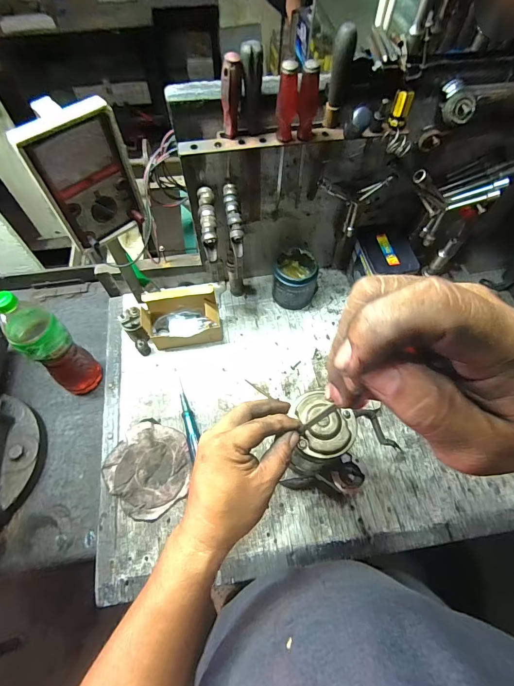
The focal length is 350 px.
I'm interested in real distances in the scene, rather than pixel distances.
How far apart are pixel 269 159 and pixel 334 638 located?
0.590m

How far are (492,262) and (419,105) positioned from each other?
0.458 m

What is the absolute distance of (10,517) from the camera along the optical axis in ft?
1.960

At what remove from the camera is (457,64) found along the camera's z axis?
0.462m

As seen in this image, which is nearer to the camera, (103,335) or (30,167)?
(30,167)

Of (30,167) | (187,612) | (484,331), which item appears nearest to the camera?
(484,331)

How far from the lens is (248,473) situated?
314 millimetres

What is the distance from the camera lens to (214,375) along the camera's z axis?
27.60 inches

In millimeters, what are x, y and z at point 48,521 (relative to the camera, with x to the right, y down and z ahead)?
(-361, 308, 599)

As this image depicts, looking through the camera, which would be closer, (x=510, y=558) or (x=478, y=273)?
(x=478, y=273)

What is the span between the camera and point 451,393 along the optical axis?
139 mm

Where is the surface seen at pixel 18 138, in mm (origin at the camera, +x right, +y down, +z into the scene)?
(-271, -232, 393)

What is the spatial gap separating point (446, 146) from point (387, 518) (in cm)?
61.9

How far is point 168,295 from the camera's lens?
674 mm

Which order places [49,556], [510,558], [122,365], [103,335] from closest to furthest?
[49,556]
[122,365]
[103,335]
[510,558]

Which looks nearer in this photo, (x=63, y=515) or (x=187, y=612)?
(x=187, y=612)

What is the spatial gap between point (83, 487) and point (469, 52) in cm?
89.3

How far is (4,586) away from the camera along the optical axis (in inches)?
48.71

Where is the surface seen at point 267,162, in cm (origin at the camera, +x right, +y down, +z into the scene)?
(1.7, -28.6, 54.9)

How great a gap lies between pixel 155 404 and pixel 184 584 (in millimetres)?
410

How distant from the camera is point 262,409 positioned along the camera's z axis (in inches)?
14.31

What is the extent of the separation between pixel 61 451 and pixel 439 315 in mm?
727

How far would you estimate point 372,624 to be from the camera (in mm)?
276
